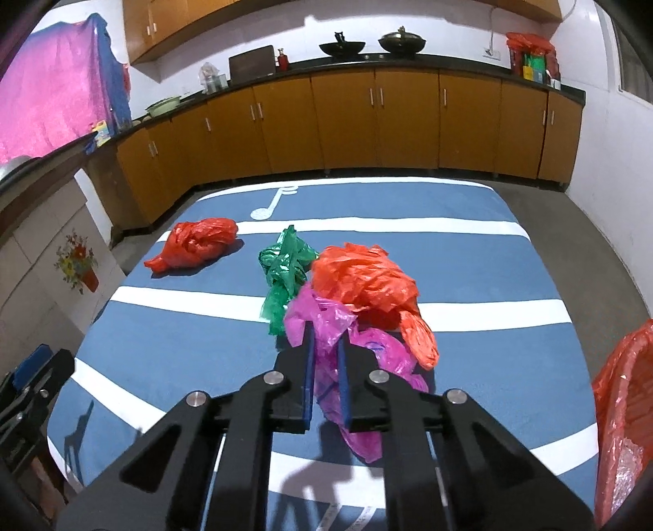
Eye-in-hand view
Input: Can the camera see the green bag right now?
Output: Yes.
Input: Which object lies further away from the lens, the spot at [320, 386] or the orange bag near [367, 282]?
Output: The orange bag near [367, 282].
